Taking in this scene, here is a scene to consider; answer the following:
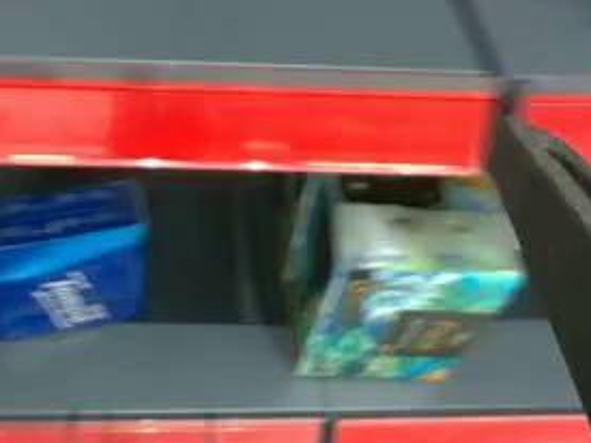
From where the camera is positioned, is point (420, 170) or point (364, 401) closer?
point (420, 170)

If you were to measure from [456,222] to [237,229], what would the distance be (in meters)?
0.269

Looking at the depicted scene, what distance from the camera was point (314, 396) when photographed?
0.669 metres

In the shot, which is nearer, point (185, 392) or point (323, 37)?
point (323, 37)

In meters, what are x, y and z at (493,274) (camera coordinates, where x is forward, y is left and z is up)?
(0.544, -0.138, -0.036)

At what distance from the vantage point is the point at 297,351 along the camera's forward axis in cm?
66.0

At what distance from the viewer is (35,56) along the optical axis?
0.948 feet

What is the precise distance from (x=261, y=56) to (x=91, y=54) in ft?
0.248

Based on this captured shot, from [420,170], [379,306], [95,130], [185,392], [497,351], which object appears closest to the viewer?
[95,130]

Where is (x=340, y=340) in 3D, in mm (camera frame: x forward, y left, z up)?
(617, -35, -99)

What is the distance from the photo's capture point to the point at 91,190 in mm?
565

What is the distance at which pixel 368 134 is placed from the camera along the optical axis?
1.060 ft

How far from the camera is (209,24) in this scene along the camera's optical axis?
0.321 metres

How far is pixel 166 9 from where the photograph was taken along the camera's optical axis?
1.056 ft

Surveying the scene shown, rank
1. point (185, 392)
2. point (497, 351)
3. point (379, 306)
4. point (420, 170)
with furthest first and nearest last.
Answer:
point (497, 351) > point (185, 392) > point (379, 306) > point (420, 170)

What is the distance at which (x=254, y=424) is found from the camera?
2.136 ft

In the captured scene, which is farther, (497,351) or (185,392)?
(497,351)

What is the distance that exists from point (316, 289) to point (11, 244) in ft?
0.806

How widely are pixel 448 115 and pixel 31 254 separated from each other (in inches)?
13.84

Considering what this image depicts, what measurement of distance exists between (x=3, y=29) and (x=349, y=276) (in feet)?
1.018

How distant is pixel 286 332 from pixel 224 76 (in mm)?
426

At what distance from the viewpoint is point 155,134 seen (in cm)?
30.1

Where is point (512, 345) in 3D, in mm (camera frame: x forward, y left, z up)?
(741, -204, -117)
